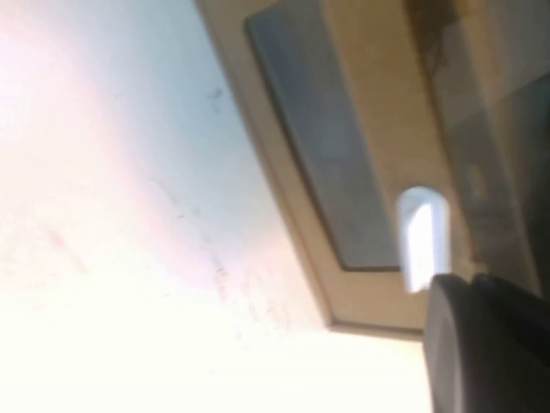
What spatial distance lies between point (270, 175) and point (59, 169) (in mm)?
151

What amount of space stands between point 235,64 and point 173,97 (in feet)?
0.176

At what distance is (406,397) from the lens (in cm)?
47.7

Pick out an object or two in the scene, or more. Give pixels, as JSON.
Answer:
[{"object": "rounded white cutout", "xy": [421, 233]}]

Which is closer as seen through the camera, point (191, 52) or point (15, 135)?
point (15, 135)

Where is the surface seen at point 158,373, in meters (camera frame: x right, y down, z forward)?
(-0.062, 0.092, 0.297)

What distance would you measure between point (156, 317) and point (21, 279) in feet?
0.258

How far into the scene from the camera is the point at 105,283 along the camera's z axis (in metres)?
0.279

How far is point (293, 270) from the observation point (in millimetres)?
386

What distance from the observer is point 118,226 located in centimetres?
28.7

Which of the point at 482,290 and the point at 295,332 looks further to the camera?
the point at 295,332

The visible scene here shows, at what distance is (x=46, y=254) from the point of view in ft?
0.849

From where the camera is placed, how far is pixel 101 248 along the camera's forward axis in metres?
0.279

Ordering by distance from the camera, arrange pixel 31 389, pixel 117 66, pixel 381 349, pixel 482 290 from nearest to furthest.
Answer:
1. pixel 482 290
2. pixel 31 389
3. pixel 117 66
4. pixel 381 349

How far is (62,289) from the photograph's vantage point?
0.263 m

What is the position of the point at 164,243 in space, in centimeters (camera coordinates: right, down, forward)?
(-6.1, 1.9, 30.8)

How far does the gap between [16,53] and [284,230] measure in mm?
206

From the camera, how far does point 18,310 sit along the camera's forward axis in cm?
24.7
